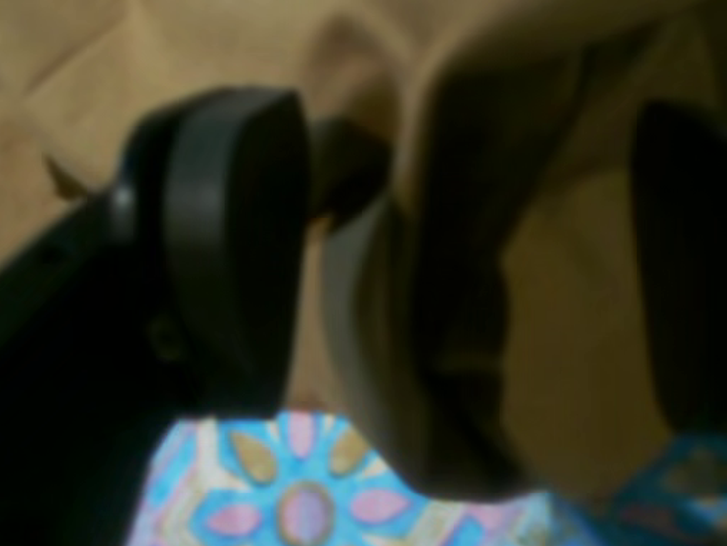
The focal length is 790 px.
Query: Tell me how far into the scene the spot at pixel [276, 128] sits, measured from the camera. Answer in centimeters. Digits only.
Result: 9.7
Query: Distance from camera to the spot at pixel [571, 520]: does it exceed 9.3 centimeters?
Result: Yes.
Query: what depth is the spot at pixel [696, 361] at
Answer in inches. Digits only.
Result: 3.6
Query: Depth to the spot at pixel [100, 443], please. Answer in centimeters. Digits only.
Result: 8.5
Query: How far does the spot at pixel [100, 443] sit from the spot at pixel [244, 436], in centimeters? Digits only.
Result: 14.4
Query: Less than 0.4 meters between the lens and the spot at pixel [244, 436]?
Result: Yes.
